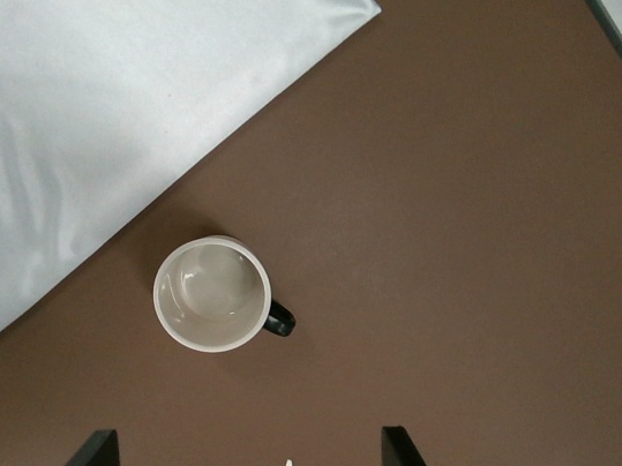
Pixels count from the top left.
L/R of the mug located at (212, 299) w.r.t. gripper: left
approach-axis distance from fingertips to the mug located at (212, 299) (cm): 28.7
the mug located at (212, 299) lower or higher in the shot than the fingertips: higher
